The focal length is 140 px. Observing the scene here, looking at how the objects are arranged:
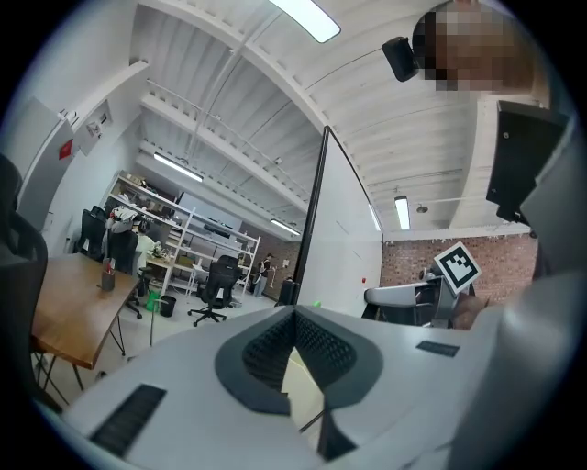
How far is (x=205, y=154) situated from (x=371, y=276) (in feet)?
14.721

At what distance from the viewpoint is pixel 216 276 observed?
2.440 metres

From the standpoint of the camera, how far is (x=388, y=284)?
3.836 metres

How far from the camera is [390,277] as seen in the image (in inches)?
152.49

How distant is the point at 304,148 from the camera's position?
2.439m

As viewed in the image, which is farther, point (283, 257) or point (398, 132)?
point (283, 257)

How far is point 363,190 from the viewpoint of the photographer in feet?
3.202

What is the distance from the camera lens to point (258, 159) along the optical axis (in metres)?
2.984

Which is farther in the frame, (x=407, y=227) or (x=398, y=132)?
(x=407, y=227)

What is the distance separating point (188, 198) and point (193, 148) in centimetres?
361.4

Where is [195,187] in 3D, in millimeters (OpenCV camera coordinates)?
(-3567, -1687, 4238)

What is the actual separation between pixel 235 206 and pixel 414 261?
6737 mm

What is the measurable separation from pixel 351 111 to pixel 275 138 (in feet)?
4.682

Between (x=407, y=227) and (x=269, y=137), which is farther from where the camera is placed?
(x=407, y=227)

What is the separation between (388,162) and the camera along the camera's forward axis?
2231 mm

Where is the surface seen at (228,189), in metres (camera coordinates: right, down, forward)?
(-2.428, -1.655, 4.690)

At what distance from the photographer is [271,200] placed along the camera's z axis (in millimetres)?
4966

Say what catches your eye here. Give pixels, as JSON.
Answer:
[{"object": "box", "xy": [303, 390]}]
